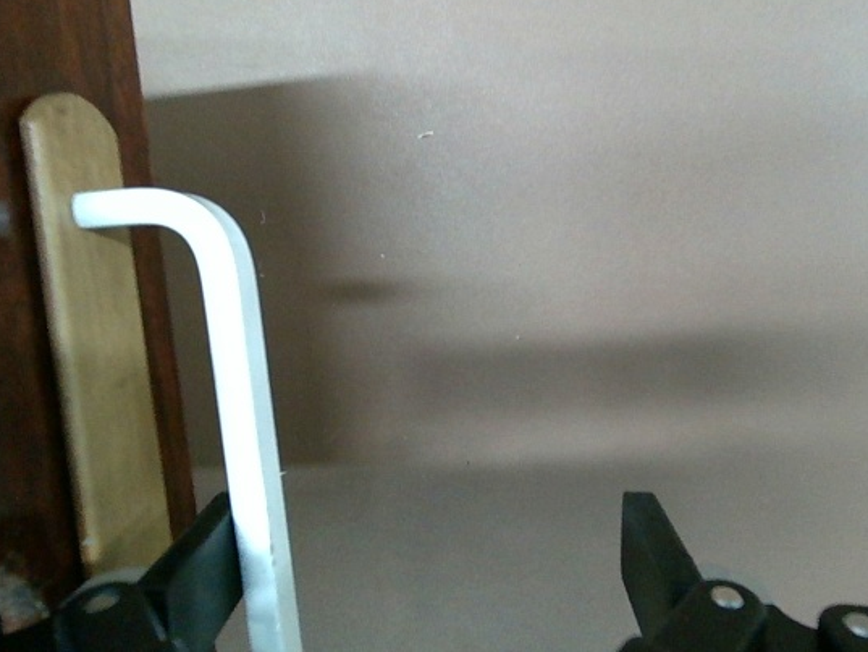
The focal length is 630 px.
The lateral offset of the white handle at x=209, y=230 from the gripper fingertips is 4.6 cm left.
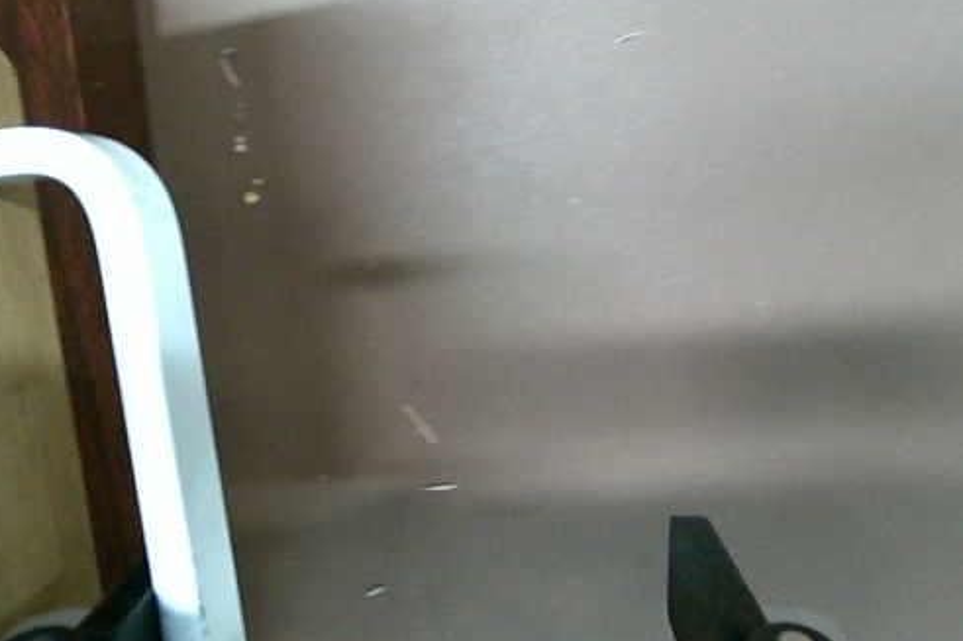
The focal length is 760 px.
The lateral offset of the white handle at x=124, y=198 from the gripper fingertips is 4.7 cm left.
